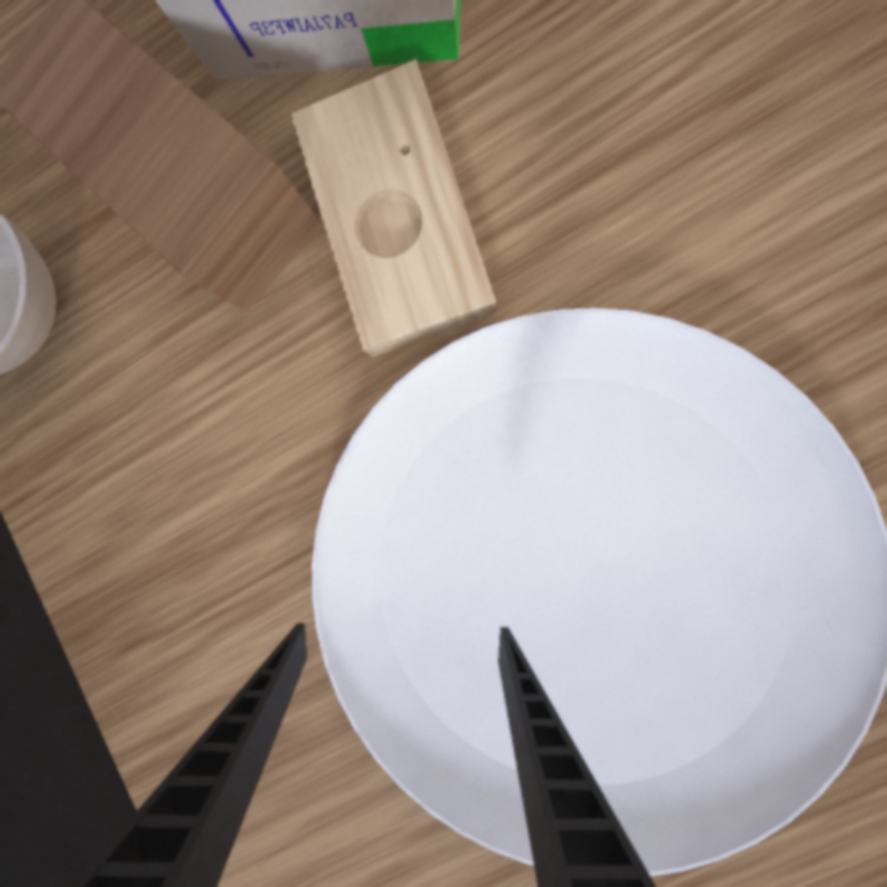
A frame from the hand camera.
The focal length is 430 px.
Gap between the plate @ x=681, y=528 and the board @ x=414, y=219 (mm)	9
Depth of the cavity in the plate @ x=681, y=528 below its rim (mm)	12
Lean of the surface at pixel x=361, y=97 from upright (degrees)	90
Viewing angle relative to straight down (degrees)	7
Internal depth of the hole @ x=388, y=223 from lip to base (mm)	8
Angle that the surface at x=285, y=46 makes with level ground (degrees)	90
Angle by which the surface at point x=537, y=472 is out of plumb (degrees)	90
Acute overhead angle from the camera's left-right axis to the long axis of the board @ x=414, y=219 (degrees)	72
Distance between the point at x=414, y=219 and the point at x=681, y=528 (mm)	170
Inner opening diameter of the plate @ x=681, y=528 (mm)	212
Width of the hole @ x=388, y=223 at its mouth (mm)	29
